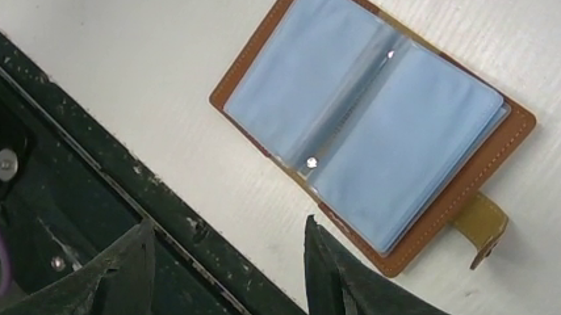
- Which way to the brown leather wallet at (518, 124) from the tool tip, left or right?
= right
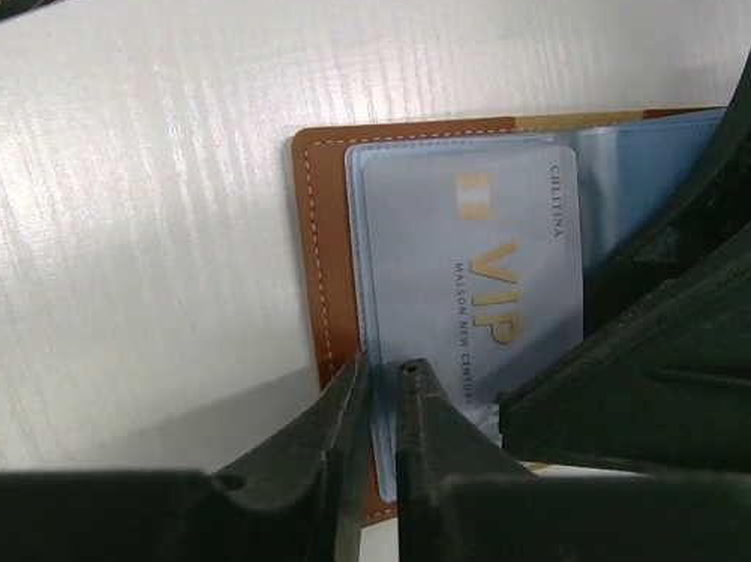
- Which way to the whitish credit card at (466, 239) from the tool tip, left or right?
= right
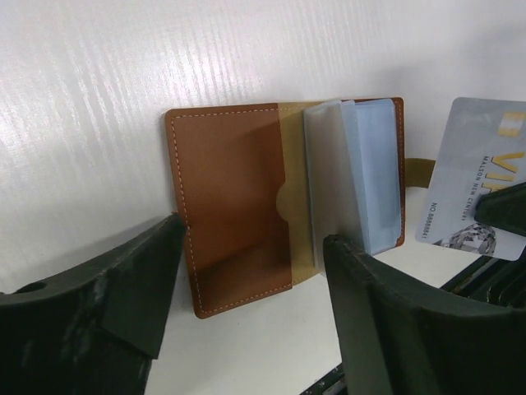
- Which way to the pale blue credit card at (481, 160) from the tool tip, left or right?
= right
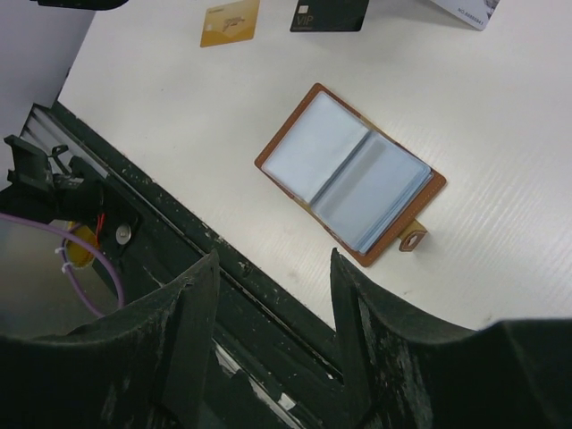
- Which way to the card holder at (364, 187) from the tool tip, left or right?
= right
